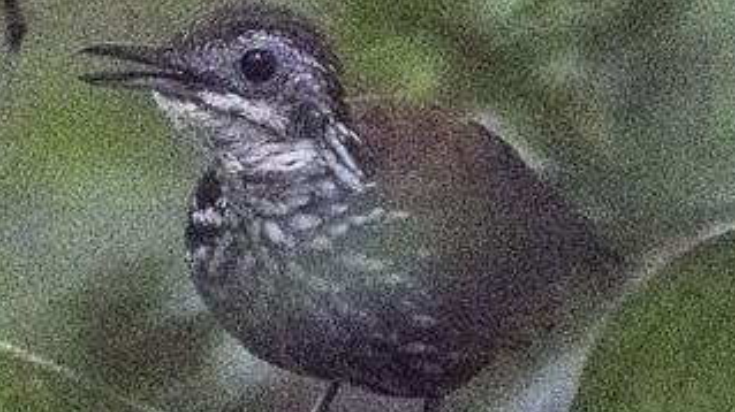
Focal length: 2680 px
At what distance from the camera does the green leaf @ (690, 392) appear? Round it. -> approximately 54 cm
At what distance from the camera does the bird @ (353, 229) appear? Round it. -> approximately 54 cm
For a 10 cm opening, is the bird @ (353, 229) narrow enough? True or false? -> true
